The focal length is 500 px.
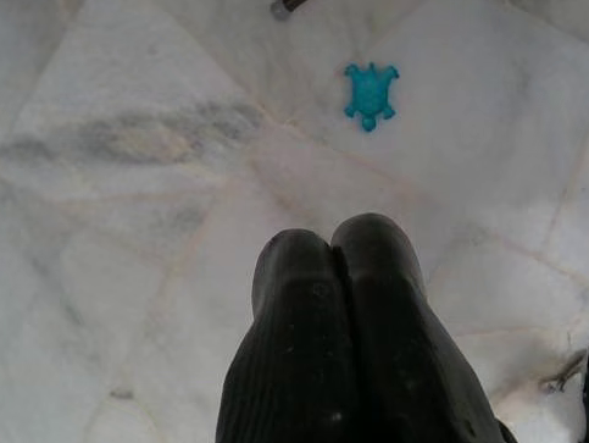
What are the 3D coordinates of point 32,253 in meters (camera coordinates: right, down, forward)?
(-0.373, 0.045, 0.704)

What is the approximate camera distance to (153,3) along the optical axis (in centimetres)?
71.9

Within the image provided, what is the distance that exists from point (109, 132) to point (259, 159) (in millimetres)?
221

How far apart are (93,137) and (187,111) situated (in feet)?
0.463

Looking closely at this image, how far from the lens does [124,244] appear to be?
0.692 meters

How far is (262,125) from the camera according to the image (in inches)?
27.04

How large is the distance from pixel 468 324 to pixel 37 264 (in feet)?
1.957

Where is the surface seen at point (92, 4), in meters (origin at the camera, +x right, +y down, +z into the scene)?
(-0.298, -0.319, 0.730)

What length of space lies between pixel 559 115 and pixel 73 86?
0.677 m

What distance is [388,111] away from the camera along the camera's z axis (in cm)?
66.4

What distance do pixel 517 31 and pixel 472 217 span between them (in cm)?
26.4

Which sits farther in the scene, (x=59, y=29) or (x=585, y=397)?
(x=59, y=29)

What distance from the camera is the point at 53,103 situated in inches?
28.46

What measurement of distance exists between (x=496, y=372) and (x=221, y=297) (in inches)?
14.57

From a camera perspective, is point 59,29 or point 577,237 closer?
point 577,237

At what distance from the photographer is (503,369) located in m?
0.624

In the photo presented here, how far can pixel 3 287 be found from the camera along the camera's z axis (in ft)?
2.312

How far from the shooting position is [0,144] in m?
0.726

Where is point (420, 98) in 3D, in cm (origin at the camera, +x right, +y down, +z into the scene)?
(16.9, -16.6, 67.0)

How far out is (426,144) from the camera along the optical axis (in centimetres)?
66.3

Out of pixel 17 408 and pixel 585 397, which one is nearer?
pixel 585 397
